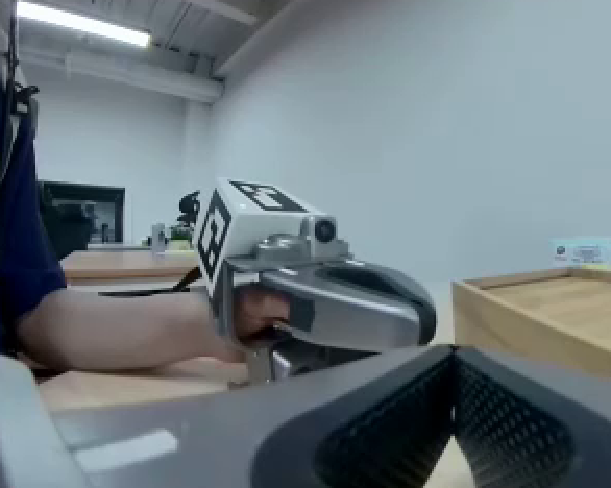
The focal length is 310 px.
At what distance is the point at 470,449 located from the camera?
0.294 feet

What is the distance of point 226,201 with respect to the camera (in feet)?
0.817

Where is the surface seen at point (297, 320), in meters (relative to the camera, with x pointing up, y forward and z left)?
(-0.045, 0.197, 0.006)

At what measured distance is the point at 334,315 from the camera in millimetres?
179

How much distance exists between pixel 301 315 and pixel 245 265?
5.2cm

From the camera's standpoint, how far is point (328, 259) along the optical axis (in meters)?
0.249

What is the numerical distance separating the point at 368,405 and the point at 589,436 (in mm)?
50

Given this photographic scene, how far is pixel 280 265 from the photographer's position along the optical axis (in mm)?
223

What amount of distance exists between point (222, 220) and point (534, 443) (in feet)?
0.760

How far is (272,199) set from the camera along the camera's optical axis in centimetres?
27.4

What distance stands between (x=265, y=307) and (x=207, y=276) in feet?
0.214

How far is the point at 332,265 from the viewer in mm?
234

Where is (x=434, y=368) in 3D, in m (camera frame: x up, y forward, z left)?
(-0.041, 0.094, -0.038)

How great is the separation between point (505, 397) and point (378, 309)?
9.6cm

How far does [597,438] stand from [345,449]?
0.053m

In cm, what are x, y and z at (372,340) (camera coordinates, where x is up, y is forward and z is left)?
(-5.2, 16.7, -3.3)

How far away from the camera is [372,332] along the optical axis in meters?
0.166

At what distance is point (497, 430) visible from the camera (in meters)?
0.073
